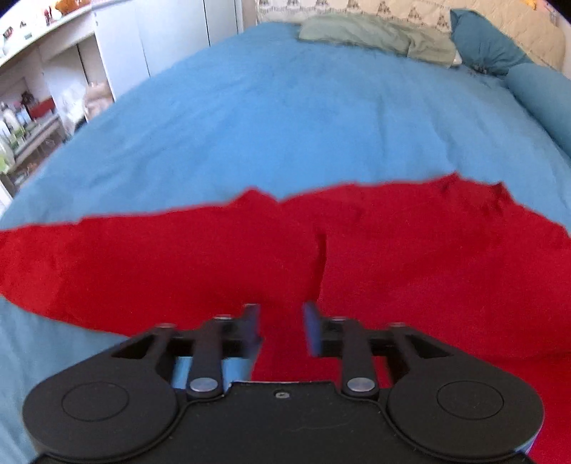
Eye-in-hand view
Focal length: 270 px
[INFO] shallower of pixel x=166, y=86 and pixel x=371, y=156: pixel x=371, y=156
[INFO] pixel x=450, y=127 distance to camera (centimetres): 37.5
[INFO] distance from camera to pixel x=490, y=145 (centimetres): 35.0
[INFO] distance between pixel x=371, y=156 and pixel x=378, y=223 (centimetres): 11.7
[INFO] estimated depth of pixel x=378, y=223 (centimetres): 23.0
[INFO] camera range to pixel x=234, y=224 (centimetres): 22.5
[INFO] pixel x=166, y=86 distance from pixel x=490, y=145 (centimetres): 66.7
